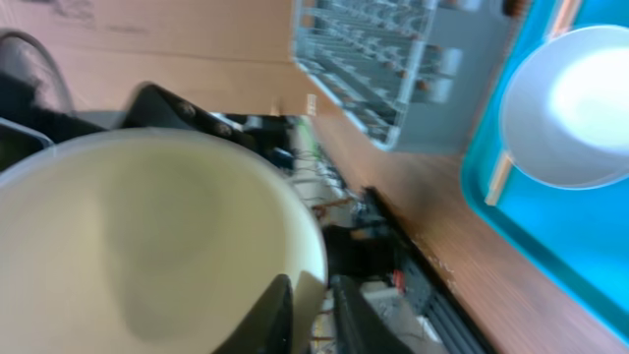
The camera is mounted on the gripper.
> As seen in the photo, which lies farther from the camera: the point at (196, 250) or the point at (482, 196)?
That would be the point at (482, 196).
> Quick one: depth of the point at (317, 43)? Roughly is fine.
Maybe 722 mm.
> What distance is the point at (326, 67) from the camera at? Roughly is fine.
It's about 679 mm away.
> Report the depth value at the point at (586, 49). Roughly is fine.
It's roughly 260 mm from the lens.
> Is the point at (171, 338) nearer than 50 mm to the camera or not?
No.
> What's the camera's distance to the point at (552, 182)? Roughly is fine.
Approximately 255 mm.
> how far away is the point at (482, 196) from the point at (326, 67)
Roughly is fine.
My estimate is 433 mm.
